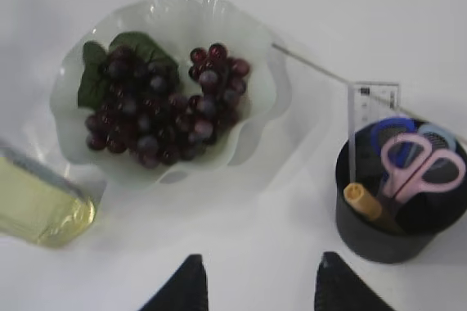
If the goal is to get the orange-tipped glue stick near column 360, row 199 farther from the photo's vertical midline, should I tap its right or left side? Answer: Left
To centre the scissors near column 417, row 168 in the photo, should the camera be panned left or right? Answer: Right
